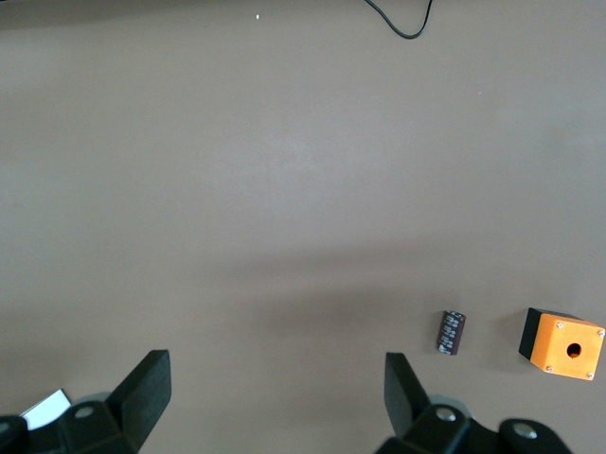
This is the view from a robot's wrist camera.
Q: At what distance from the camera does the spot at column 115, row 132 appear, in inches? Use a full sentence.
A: Seen from the camera, the spot at column 115, row 132 lies at a depth of 21.9in.
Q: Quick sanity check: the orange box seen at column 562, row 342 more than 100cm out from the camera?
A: no
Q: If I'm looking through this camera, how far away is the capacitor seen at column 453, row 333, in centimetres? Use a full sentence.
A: The capacitor seen at column 453, row 333 lies at roughly 55.2cm from the camera.
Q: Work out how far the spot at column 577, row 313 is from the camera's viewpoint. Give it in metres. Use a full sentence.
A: The spot at column 577, row 313 sits 0.574m from the camera.
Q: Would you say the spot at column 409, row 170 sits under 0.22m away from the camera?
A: no
